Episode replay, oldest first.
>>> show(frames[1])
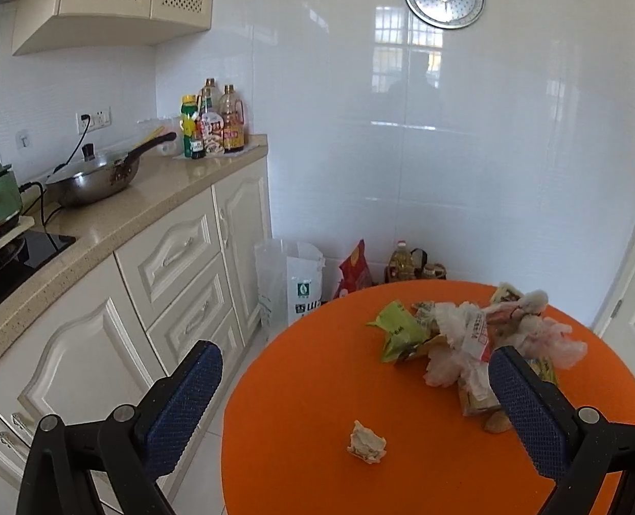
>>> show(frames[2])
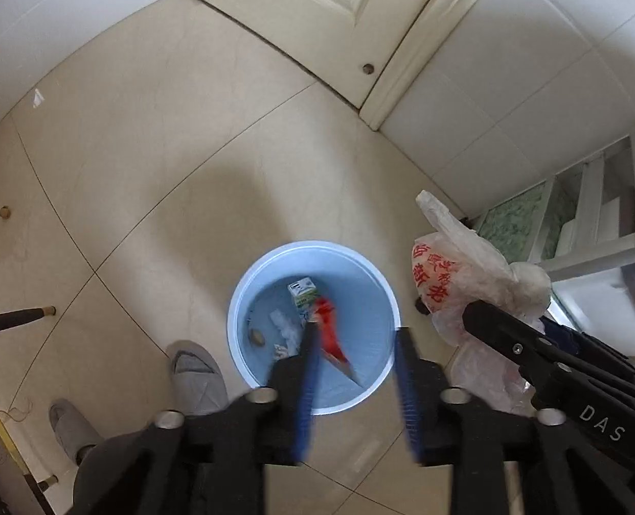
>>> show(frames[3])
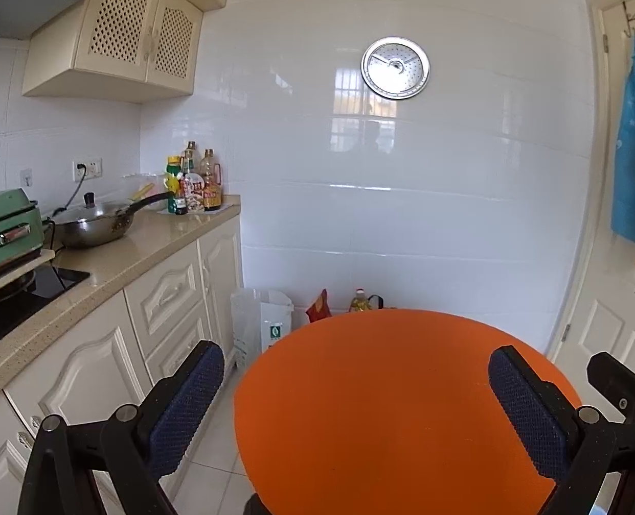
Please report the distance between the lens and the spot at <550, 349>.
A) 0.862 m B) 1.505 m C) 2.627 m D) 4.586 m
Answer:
B)
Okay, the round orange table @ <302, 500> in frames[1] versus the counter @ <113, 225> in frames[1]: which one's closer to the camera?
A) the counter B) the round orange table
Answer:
B)
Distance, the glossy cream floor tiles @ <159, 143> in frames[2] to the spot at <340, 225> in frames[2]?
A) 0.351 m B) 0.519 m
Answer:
B)
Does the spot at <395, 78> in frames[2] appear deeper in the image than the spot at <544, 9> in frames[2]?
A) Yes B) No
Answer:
A)
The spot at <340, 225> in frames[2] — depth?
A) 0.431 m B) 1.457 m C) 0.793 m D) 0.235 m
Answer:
C)
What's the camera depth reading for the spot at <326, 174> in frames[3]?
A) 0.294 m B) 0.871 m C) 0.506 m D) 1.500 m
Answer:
D)
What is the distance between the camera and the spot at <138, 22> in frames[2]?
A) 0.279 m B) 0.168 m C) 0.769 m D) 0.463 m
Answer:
C)
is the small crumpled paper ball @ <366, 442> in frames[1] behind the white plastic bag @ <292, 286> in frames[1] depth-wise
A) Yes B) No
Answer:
B)
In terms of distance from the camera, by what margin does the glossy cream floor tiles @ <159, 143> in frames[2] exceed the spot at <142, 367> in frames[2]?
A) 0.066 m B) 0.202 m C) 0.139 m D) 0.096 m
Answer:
D)
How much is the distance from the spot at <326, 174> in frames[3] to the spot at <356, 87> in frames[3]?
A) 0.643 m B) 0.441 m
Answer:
B)
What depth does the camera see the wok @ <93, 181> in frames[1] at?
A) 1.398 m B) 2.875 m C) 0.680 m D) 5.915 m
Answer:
C)
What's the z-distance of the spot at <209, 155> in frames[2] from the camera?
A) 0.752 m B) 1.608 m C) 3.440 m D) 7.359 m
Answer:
A)
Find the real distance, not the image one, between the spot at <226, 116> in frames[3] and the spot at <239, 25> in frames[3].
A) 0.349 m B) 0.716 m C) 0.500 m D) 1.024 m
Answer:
C)
